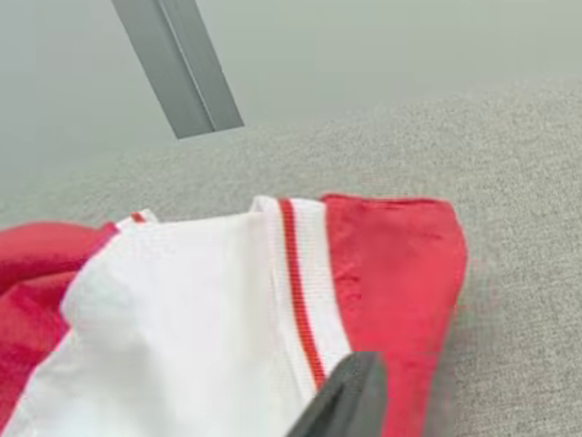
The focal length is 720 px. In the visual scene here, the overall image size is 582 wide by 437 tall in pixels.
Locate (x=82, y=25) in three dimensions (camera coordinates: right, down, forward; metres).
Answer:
(-0.185, -0.177, 0.777)

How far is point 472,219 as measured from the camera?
28.6 centimetres

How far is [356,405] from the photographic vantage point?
0.094 metres

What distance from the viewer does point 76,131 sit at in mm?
836

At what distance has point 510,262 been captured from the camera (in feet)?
0.837

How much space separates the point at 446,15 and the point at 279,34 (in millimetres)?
162

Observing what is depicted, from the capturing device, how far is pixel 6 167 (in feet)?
2.828

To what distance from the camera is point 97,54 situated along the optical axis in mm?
790

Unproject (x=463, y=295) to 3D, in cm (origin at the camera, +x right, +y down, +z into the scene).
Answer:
(5.9, 2.6, 24.7)

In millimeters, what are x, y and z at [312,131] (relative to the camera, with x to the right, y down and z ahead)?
(14, -48, 420)

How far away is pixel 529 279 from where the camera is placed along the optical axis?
24.3 centimetres

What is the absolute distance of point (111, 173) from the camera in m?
0.441

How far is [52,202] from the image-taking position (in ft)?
1.390
